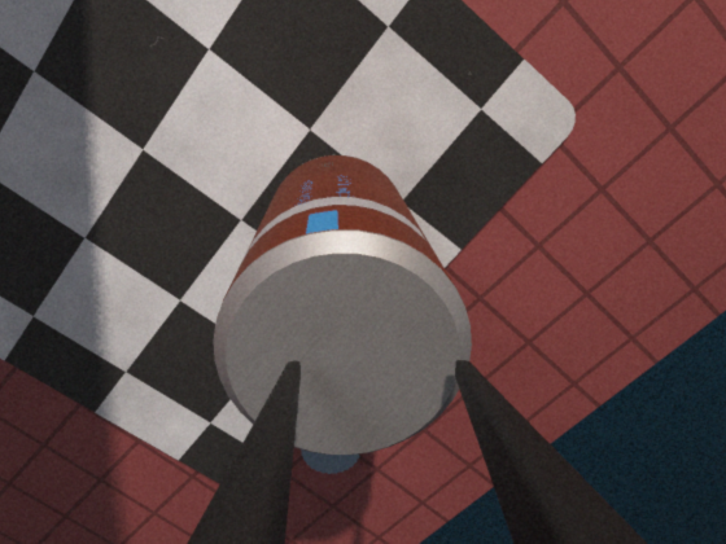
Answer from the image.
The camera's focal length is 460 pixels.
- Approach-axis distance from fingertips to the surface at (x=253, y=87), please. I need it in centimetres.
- 12.6 cm.
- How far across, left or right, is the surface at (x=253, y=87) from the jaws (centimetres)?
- Left 4.7 cm.
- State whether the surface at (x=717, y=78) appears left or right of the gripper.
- Right.
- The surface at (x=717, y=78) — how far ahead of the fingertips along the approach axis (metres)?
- 0.129 m.
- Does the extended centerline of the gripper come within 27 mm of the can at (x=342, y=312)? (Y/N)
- Y.
